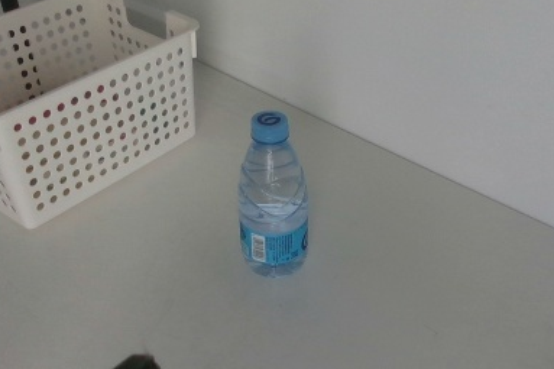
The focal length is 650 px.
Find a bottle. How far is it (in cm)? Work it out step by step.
Location: (271, 185)
Opposite edges: (239, 194), (307, 194)
Apparent span = 307 - 239 = 68 px
Real span ≈ 6.1 cm
Depth = focal length × real span / apparent span = 650 × 6.1 / 68 = 58.3 cm
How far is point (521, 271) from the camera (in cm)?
65.3
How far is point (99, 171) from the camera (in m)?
0.713
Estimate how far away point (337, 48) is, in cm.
77.6
